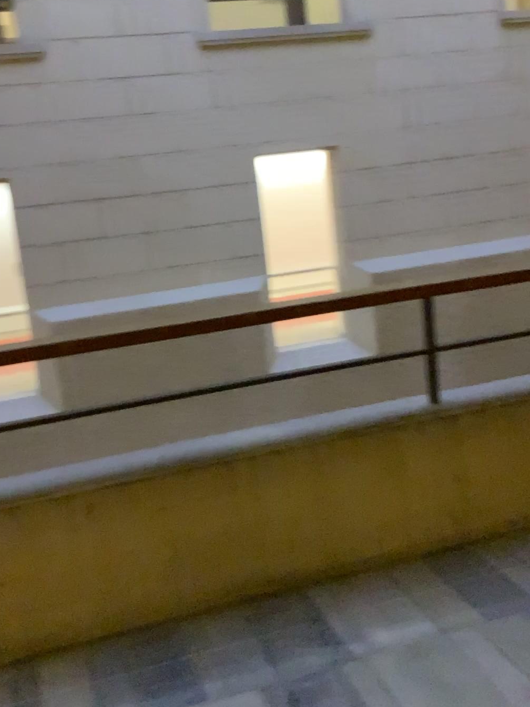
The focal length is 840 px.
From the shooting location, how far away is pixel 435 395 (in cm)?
303

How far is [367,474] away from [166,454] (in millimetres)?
704

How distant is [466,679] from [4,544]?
53.6 inches

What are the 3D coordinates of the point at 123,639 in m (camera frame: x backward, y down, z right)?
(-2.62, 0.87, -0.43)

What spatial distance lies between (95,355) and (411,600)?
123 centimetres

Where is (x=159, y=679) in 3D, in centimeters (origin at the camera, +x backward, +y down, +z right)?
(-238, 90, -29)

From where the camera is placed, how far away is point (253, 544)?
281 cm

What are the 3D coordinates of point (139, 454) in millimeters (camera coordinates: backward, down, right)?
(-2670, 317, -396)

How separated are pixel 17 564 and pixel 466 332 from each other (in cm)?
171

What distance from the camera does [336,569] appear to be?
288 cm

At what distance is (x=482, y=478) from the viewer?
303 centimetres

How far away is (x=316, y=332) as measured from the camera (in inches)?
113

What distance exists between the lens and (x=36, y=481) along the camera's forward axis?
2.59 meters

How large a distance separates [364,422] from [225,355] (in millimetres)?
524

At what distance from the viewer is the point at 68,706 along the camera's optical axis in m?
2.31

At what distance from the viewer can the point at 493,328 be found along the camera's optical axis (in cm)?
310

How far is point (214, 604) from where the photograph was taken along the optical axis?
9.00 feet
